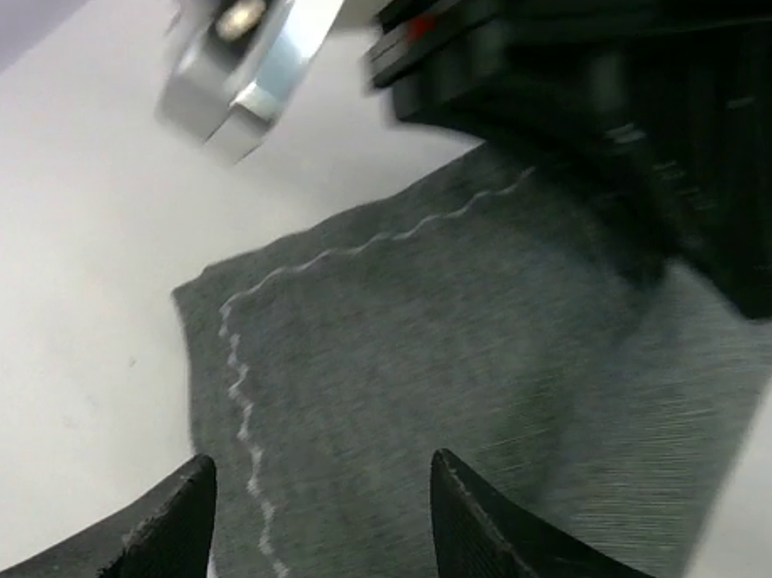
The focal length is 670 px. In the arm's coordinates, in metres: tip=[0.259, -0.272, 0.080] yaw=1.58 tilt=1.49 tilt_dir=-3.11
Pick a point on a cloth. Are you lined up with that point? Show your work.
Cloth: at (467, 314)
Going straight down, the gripper lands at: (381, 569)
Error right in the picture ≈ 0.038 m
Error up in the picture ≈ 0.087 m
Picture right, in the arm's axes = (cos(yaw), sin(yaw)) = (cos(1.58), sin(1.58)) = (-0.009, 1.000)
Picture up, in the arm's axes = (-sin(yaw), cos(yaw)) = (-1.000, -0.009)
Move = error right × picture right + error up × picture up = 0.038 × (-0.009, 1.000) + 0.087 × (-1.000, -0.009) = (-0.087, 0.037) m
New position = tip + move = (0.259, -0.272) + (-0.087, 0.037) = (0.172, -0.235) m
Distance to move = √((-0.087)² + 0.037²) = 0.095 m
Lined up (within 0.02 m)? 0.095 ≥ 0.02, so no
